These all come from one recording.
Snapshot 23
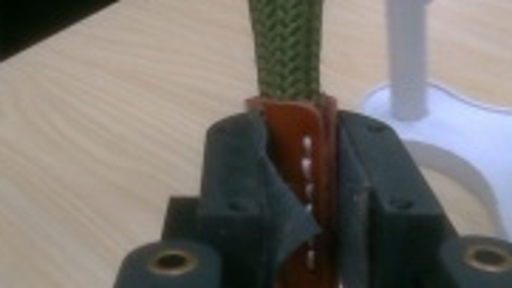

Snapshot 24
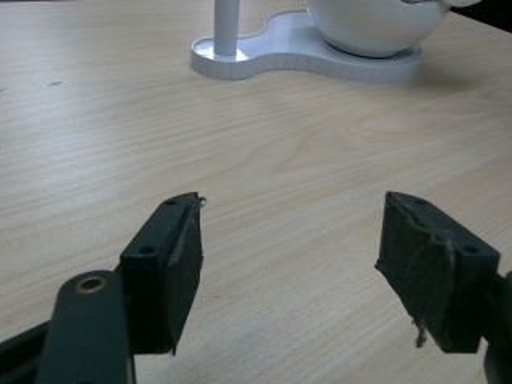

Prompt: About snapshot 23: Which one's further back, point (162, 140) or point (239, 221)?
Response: Point (162, 140)

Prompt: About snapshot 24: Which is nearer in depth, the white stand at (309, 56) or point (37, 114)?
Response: Point (37, 114)

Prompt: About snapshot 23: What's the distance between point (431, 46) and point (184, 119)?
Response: 175 millimetres

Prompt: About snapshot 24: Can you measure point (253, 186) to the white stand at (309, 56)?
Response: 174 millimetres

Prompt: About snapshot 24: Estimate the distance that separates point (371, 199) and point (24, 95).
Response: 236 millimetres

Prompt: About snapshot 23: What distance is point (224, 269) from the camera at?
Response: 75 millimetres

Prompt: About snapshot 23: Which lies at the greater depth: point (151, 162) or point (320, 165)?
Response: Point (151, 162)

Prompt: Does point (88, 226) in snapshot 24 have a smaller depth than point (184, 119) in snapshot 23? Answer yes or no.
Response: Yes

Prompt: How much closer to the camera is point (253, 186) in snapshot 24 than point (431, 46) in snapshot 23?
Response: 227 millimetres

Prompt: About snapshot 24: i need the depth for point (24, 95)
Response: 236 millimetres

